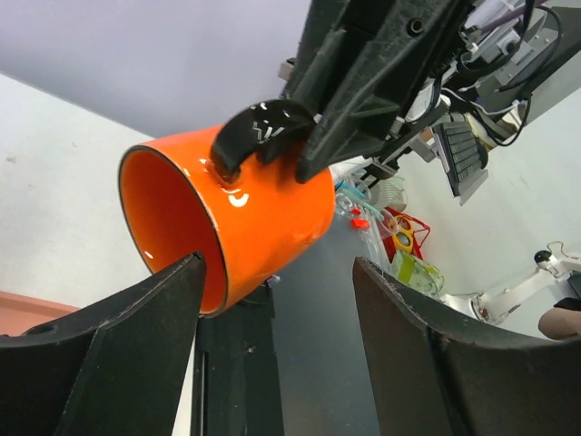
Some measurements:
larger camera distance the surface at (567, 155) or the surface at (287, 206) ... The surface at (567, 155)
